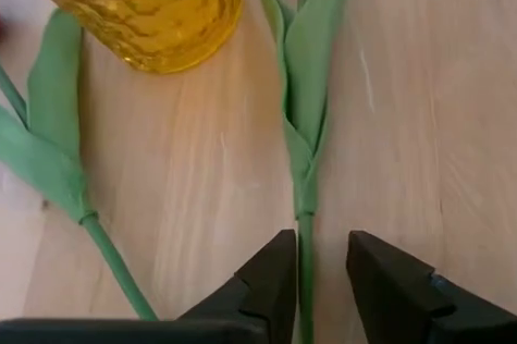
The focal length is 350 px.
- My camera shows the leaf seen at (36,159); should I move up or down in this frame to point straight at it? Answer in a sentence.
- In the gripper's camera frame, the direction toward the leaf seen at (36,159) is up.
- My camera shows the yellow vase; should I move up or down in this frame to point straight at it? Answer in a sentence.
- In the gripper's camera frame, the direction toward the yellow vase is up.
- Give the sideways, vertical and forward/back distances from the fingertips to the green stem seen at (91,223). In cm, please. Roughly is fine. Answer in a sentence.
- Using the gripper's own axes, the move from the fingertips to the green stem seen at (91,223) is 8 cm left, 0 cm up and 1 cm forward.
- Tell me the sideways distance I'd have to cover to line up with the leaf seen at (36,159). In cm, please. Roughly is fine. Answer in a sentence.
- The side-to-side move that centers the gripper on the leaf seen at (36,159) is 10 cm left.
